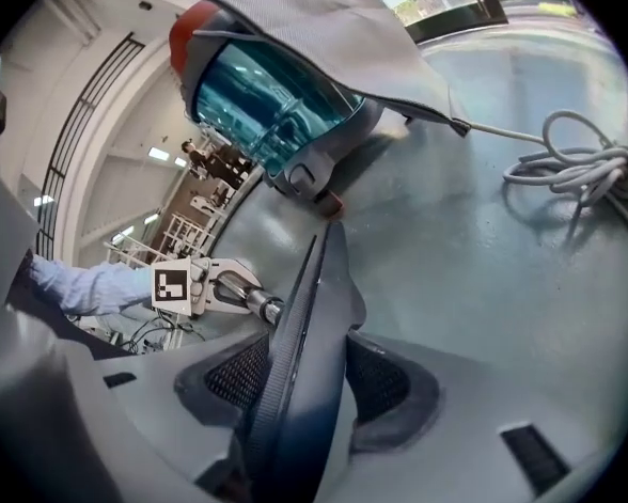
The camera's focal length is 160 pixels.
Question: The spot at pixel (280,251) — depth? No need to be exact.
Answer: Roughly 14 inches.

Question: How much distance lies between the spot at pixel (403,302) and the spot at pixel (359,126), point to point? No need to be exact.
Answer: Roughly 11 inches.

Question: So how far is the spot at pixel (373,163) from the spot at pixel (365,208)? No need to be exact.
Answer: Roughly 4 inches.

